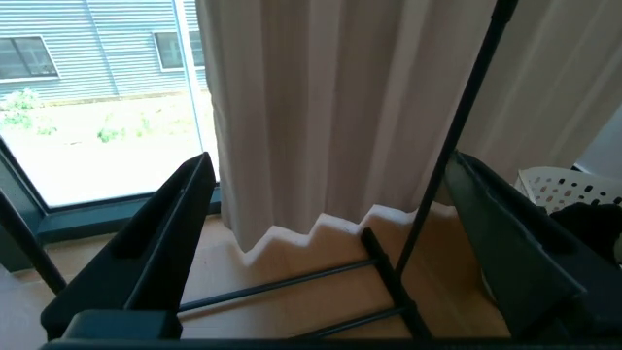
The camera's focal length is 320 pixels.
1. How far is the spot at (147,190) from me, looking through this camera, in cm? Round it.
109 centimetres
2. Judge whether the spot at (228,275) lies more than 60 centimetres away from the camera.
yes
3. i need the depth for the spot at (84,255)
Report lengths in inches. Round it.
38 inches
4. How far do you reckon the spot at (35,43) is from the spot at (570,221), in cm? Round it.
127 centimetres
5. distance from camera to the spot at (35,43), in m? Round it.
0.75 metres
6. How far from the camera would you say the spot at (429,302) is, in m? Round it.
0.93 metres
